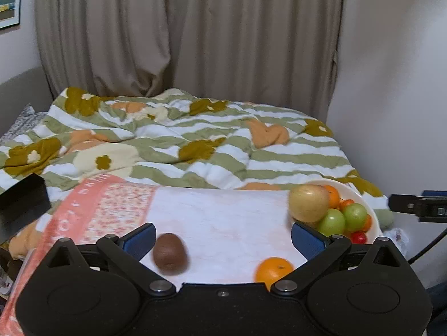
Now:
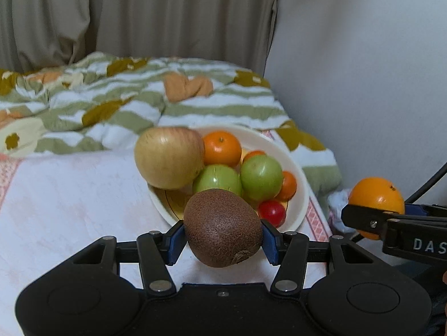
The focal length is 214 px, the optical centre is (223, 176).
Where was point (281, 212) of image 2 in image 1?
[364, 239]
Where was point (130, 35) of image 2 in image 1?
[206, 76]
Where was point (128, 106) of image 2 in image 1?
[224, 149]
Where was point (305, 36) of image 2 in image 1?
[364, 90]
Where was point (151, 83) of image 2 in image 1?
[238, 129]
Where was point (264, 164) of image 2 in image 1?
[358, 209]
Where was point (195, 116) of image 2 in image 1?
[277, 162]
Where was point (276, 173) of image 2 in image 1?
[364, 215]
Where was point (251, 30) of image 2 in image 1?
[314, 79]
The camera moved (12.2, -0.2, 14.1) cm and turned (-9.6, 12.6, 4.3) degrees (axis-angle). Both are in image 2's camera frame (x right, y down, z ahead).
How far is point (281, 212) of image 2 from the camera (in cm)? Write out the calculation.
Match in image 1: (364, 239)
Lens distortion: too large to triangulate
Estimated depth ≈ 23.5 cm
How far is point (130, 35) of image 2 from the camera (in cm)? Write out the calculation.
Match in image 1: (206, 76)
Lens distortion: too large to triangulate
Estimated depth ≈ 102.3 cm
